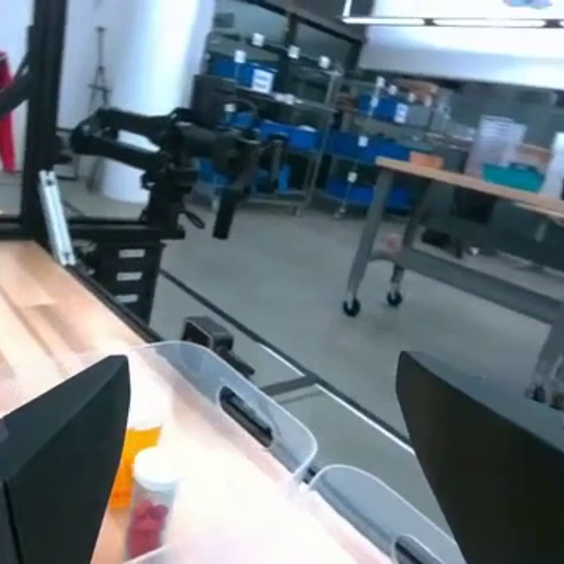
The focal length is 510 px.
* **breadth of the white cap seen at (155, 470) (centimetres):** 2.4
* **sensor-to-white cap seen at (155, 470) distance (centimetres):** 27.6
